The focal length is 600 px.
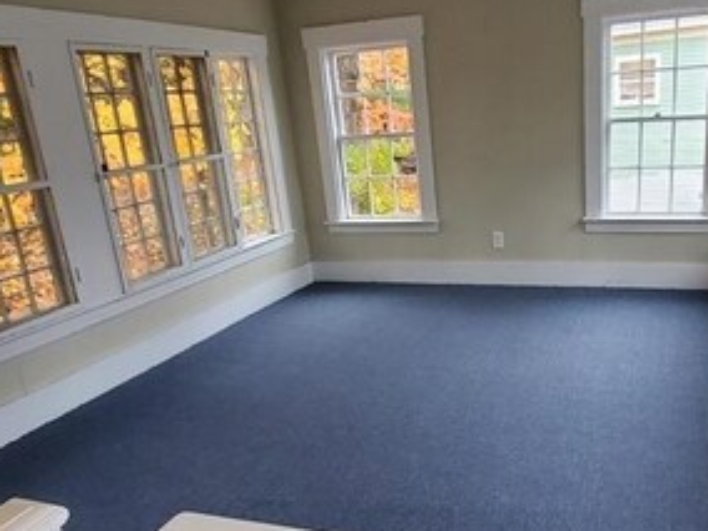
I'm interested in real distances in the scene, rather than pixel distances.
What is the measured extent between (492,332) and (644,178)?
157 cm

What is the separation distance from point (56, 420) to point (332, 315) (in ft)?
5.74

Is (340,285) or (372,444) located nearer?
(372,444)

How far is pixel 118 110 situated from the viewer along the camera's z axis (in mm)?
3756

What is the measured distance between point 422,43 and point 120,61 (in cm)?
193

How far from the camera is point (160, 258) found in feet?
13.3

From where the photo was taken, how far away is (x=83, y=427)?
328 centimetres

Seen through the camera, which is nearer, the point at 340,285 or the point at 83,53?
the point at 83,53

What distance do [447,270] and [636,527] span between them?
2.97m

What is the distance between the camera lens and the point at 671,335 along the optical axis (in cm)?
325

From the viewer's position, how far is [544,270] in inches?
172

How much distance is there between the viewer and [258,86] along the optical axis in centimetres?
470

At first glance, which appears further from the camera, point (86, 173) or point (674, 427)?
point (86, 173)

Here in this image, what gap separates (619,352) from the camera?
3.15m

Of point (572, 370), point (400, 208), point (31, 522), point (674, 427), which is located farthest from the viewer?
point (400, 208)

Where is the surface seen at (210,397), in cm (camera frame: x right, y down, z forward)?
(-70, 70, 340)

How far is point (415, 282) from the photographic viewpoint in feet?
16.0

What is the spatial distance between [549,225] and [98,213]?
9.45ft

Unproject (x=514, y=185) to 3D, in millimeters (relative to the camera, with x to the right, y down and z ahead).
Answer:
(1229, -590, 4308)

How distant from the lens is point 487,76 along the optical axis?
13.7 ft

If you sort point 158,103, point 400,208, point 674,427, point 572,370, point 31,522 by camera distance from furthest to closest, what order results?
point 400,208
point 158,103
point 572,370
point 674,427
point 31,522

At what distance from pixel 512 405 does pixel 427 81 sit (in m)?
2.57

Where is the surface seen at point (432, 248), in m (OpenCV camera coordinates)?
(0.68, -0.14, 4.78)
